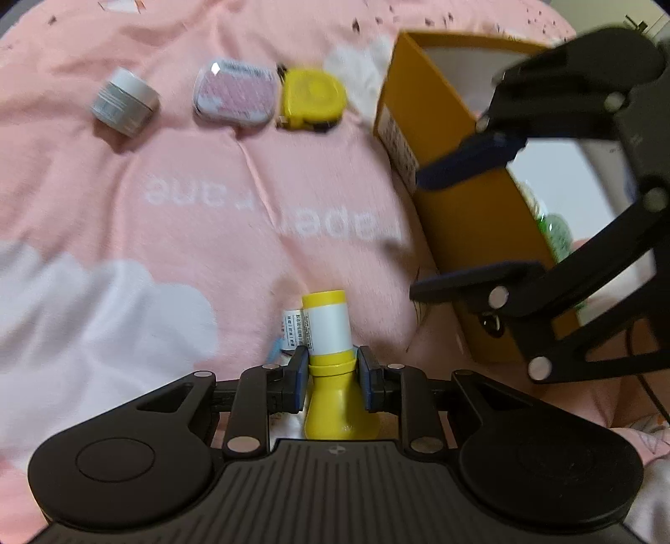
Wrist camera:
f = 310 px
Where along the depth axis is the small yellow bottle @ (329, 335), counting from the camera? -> around 5.3 in
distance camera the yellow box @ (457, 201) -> around 6.7 in
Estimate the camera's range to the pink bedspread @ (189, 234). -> around 5.7 in
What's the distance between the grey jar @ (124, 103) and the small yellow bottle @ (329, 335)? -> around 6.9 in
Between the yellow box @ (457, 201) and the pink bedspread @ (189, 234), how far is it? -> around 5.9 in
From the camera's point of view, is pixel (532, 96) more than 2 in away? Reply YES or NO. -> YES
